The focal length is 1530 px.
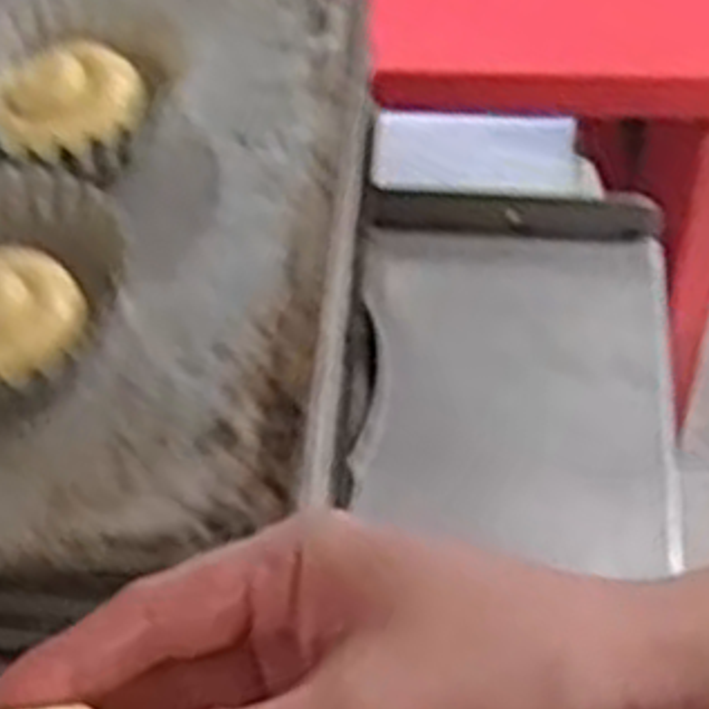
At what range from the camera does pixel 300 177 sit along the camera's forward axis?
1.910ft

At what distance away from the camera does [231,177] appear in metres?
0.59

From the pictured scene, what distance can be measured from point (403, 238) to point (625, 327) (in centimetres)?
12.5

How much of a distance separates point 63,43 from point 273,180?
114 mm

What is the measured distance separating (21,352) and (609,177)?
2.815 ft

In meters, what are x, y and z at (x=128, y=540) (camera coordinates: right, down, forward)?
(-0.070, 0.058, 0.471)

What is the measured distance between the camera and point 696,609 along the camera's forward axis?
34.8cm

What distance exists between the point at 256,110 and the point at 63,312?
13.8cm

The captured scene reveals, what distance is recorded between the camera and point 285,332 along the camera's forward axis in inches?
20.82

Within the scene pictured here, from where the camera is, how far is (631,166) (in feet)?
4.21

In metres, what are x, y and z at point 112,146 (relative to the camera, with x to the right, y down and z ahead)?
(-0.090, -0.078, 0.573)

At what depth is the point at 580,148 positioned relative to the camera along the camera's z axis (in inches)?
50.37

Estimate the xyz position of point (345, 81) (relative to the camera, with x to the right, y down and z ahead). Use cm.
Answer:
(-0.4, -10.7, 61.2)

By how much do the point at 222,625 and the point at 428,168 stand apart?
96.7cm

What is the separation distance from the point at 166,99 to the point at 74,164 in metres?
0.05

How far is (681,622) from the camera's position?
0.34 m

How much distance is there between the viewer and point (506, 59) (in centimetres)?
135.8

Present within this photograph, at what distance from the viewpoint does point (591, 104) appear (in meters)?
1.25
